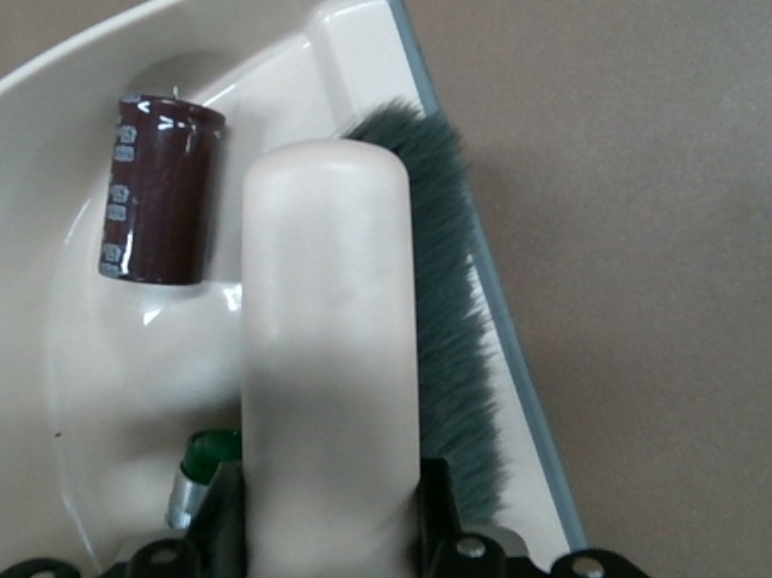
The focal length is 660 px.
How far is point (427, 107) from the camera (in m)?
0.182
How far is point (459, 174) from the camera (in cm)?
18.0
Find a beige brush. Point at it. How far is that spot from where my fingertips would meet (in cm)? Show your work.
Where the fingertips would meet: pixel (333, 493), depth ≈ 16.4 cm
Beige brush: pixel (332, 352), depth ≈ 13.8 cm
Forward = object depth - fingertip depth = 13.8 - 16.4 = -2.6 cm
Right of the fingertips ≈ 0.2 cm
Down from the fingertips ≈ -3.9 cm
Distance = sqrt(forward^2 + right^2 + down^2) = sqrt((-2.6)^2 + 0.2^2 + (-3.9)^2) = 4.7 cm
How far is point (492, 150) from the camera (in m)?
0.178
